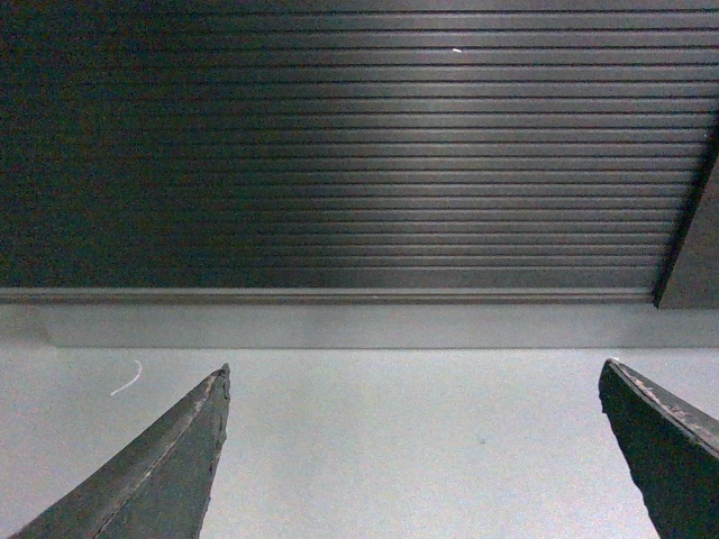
The range from the camera to pixel [691, 76] is 67 centimetres.
The photo places pixel [673, 293] at a depth of 85 centimetres.
The distance from the camera to pixel [202, 151] is 74 centimetres.
Pixel [698, 252] and pixel [543, 482] are 50 centimetres apart.
The vector from pixel [202, 151] to pixel [691, 76] has a length of 76 centimetres.
From pixel [493, 144] to pixel [230, 131] it is 42 centimetres.
